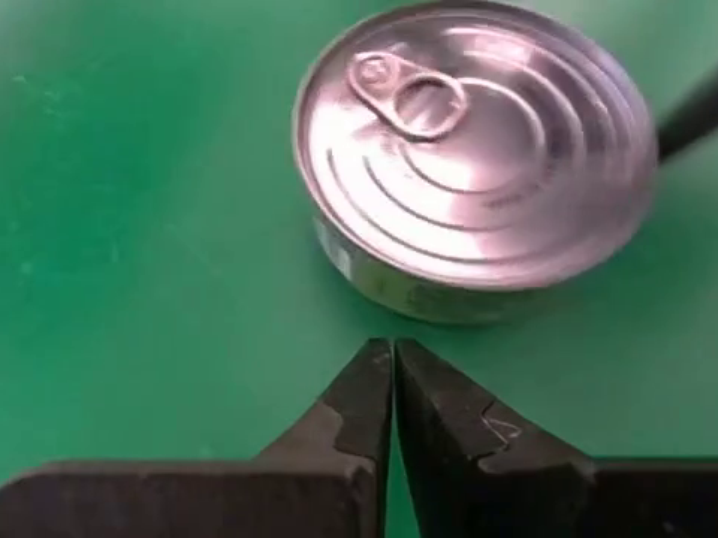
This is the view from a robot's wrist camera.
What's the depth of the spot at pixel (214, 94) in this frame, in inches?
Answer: Around 6.4 in
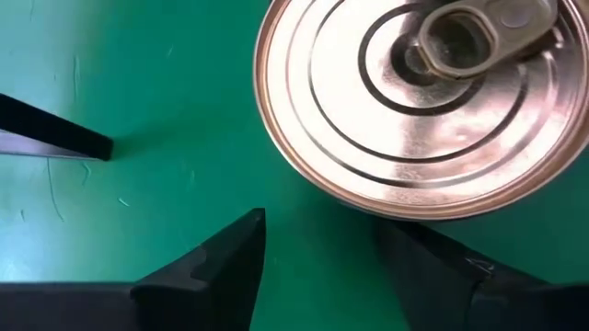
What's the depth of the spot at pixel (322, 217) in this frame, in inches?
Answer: Around 4.5 in
